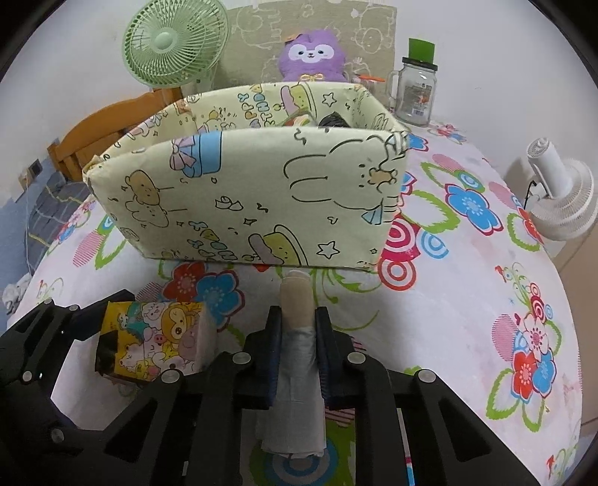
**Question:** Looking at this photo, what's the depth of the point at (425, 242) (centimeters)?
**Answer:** I'd estimate 16.8 centimeters.

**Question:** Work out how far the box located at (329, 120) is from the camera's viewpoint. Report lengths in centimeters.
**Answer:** 16.9 centimeters or so.

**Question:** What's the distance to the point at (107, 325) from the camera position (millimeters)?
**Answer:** It's roughly 98 millimeters from the lens.

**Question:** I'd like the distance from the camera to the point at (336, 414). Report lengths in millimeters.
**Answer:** Its depth is about 100 millimeters.

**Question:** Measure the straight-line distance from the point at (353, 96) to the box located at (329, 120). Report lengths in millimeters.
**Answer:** Roughly 47 millimeters.

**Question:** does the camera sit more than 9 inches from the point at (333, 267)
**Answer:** Nope

